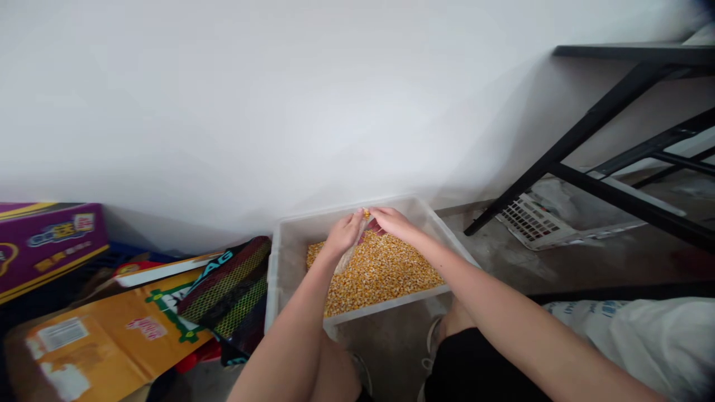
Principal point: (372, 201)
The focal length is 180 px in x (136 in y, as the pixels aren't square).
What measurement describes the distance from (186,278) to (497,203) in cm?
94.9

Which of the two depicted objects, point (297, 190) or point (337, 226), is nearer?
point (337, 226)

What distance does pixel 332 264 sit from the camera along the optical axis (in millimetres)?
290

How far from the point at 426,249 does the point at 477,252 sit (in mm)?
641

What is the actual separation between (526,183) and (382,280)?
57.7cm

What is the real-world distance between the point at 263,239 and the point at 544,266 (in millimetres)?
1108

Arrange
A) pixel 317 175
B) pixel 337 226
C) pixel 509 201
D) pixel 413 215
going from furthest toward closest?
pixel 413 215 > pixel 509 201 > pixel 317 175 > pixel 337 226

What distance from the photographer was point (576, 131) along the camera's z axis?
35.5cm

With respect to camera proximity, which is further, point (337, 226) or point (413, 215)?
point (413, 215)

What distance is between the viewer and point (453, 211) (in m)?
0.92

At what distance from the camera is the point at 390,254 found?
2.176ft

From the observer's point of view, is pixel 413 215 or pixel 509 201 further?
pixel 413 215

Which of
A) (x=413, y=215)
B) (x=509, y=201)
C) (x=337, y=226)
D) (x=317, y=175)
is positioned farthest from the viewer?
(x=413, y=215)

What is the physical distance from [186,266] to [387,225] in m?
0.53

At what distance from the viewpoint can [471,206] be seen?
91.7cm

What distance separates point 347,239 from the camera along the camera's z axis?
32.5 cm

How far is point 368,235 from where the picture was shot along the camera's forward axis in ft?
2.44

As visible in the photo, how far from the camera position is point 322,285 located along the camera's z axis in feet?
0.88

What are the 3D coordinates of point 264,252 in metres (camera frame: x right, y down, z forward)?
(-0.344, 0.215, 0.563)

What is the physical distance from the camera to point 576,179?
0.40 metres

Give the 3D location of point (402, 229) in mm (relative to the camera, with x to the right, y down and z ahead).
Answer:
(53, 68, 319)

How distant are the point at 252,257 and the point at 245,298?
0.13m

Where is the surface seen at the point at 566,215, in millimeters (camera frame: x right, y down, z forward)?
(710, 67, 648)
